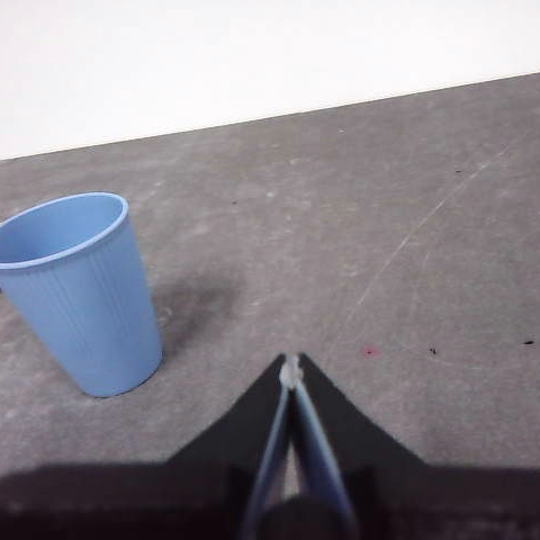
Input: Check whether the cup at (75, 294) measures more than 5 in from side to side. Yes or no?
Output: no
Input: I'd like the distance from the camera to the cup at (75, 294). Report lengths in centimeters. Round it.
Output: roughly 25 cm
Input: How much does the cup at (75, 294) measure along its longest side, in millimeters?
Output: roughly 120 mm
